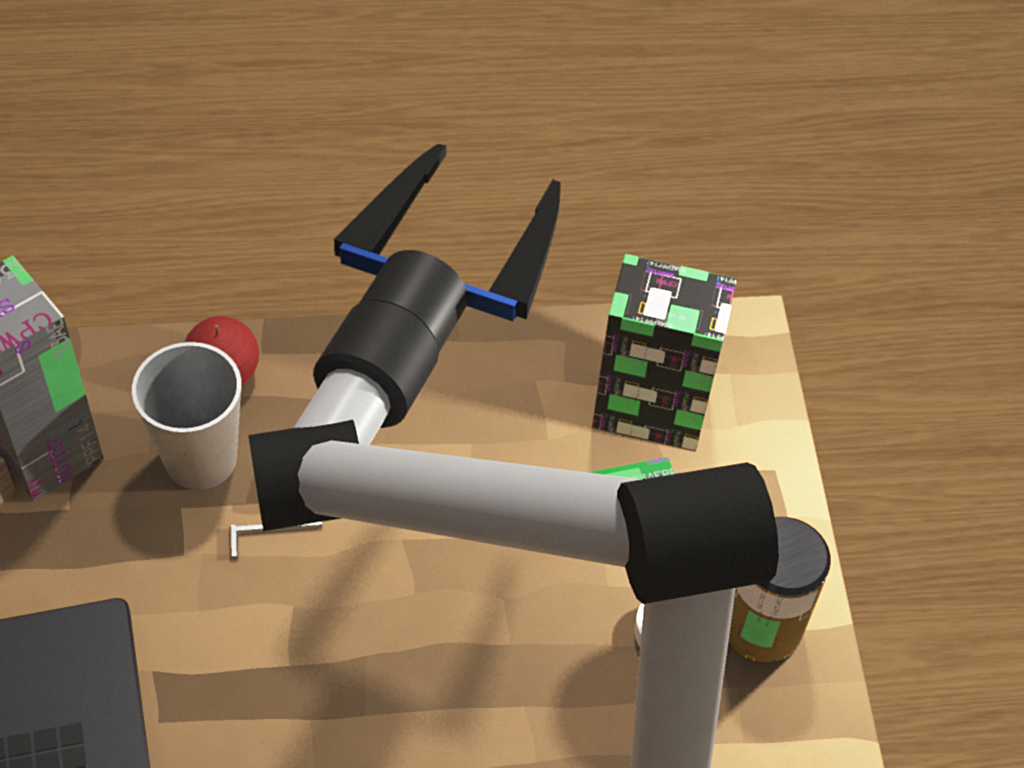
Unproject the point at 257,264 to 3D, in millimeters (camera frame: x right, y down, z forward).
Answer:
(-397, -186, 2751)

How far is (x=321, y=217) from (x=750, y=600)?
1634 millimetres

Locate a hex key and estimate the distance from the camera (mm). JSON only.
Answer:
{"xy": [256, 529], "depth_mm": 1417}

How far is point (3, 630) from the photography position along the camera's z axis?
53.19 inches

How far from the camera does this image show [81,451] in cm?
142.5

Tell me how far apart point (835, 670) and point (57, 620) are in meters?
0.604

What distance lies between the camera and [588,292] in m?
2.748

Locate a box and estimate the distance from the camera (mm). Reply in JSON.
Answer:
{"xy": [661, 351], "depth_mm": 1380}

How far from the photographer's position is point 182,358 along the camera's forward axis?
1.401 m

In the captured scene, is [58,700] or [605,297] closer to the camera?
[58,700]

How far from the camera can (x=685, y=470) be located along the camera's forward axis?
57.98 inches

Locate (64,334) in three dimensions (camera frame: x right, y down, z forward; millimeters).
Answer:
(-331, -37, 1305)

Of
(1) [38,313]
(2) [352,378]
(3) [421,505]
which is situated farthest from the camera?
(1) [38,313]

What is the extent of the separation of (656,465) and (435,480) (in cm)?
53.3

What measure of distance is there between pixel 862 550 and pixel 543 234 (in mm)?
1424

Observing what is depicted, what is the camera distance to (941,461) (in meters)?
2.601

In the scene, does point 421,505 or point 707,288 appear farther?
point 707,288

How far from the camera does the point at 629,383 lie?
56.14 inches

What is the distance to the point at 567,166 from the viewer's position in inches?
113.84
